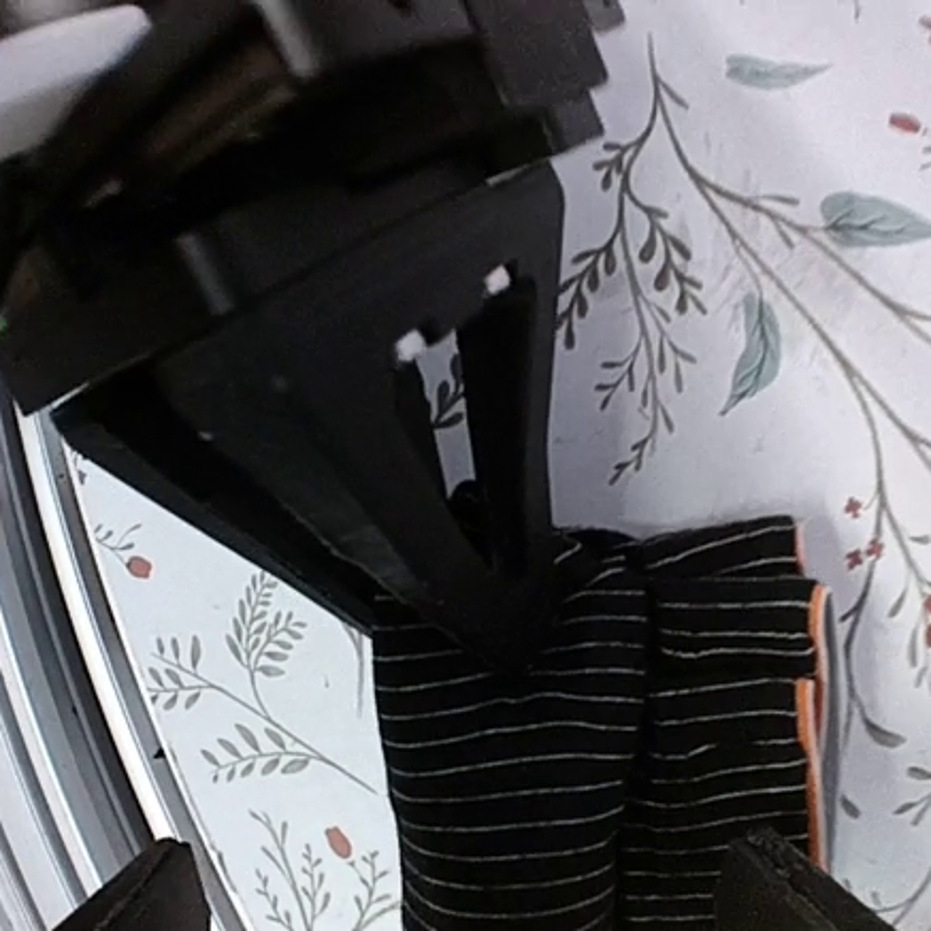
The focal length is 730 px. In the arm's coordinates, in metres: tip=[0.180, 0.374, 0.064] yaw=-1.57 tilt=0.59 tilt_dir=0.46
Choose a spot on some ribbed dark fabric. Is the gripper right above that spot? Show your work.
Ribbed dark fabric: at (574, 793)
Going straight down, the gripper lands at: (488, 840)
Offset right in the picture ≈ 0.013 m
Offset up in the picture ≈ 0.008 m
Picture right, in the arm's axes = (cos(yaw), sin(yaw)) = (cos(-1.57), sin(-1.57)) = (0.001, -1.000)
Picture up, in the arm's axes = (-sin(yaw), cos(yaw)) = (1.000, 0.001)
Move = offset right × picture right + offset up × picture up = 0.013 × (0.001, -1.000) + 0.008 × (1.000, 0.001) = (0.008, -0.013) m
New position = tip + move = (0.180, 0.374) + (0.008, -0.013) = (0.188, 0.361) m
Length of the move = √(0.008² + (-0.013)²) = 0.015 m
Lined up (within 0.02 m)? 0.015 < 0.02, so yes
